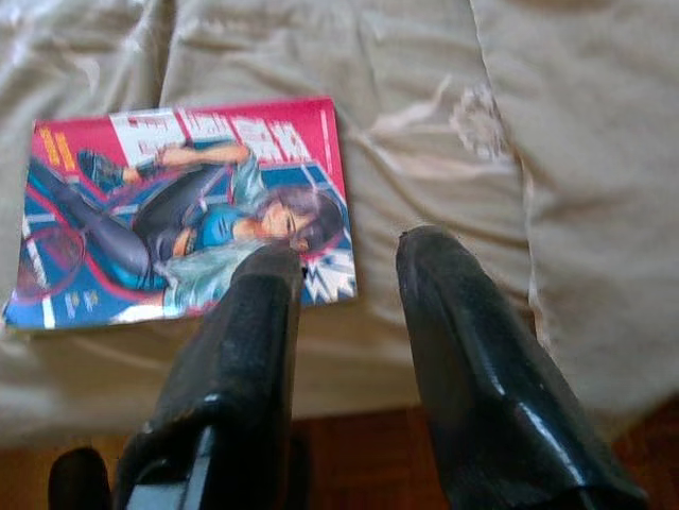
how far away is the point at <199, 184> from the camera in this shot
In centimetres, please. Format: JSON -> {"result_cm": 29.0}
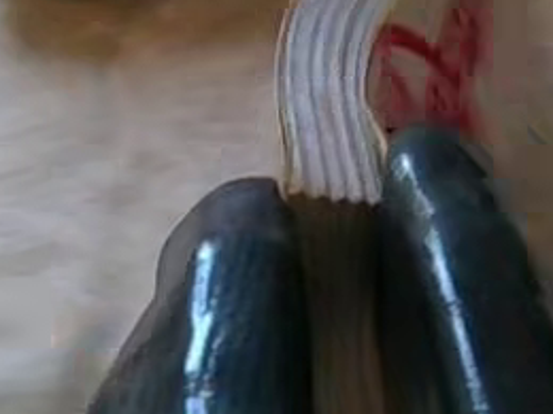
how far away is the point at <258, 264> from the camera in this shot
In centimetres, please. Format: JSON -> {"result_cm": 7.0}
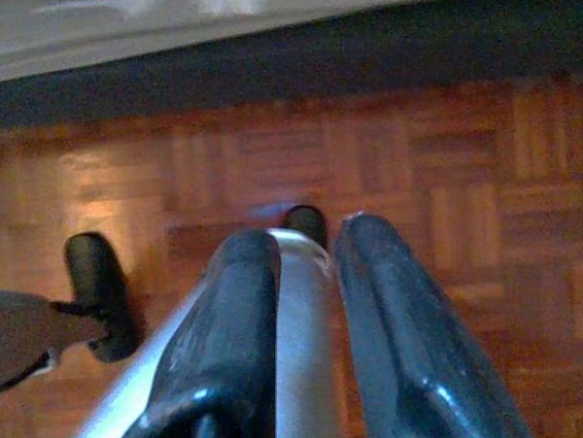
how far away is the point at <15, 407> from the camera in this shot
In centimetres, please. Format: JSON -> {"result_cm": 72.5}
